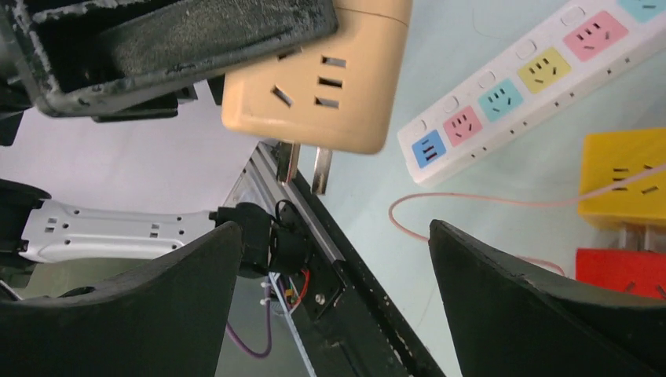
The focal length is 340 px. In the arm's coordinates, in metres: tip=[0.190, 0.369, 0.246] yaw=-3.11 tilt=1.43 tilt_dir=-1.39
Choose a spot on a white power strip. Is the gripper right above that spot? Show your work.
White power strip: pixel (600, 35)
Going straight down, the gripper lands at: (527, 293)
Error right in the image ≈ 0.116 m
Error up in the image ≈ 0.183 m
Image right, in the arm's axes = (cos(yaw), sin(yaw)) = (cos(-3.11), sin(-3.11)) = (-1.000, -0.032)
Image up, in the arm's axes = (-sin(yaw), cos(yaw)) = (0.032, -1.000)
Move = error right × image right + error up × image up = 0.116 × (-1.000, -0.032) + 0.183 × (0.032, -1.000) = (-0.110, -0.187) m
Goal = tip + move = (0.190, 0.369) + (-0.110, -0.187) = (0.080, 0.182) m
Distance to move = √((-0.110)² + (-0.187)²) = 0.217 m
Lined up (within 0.02 m)? 0.217 ≥ 0.02, so no
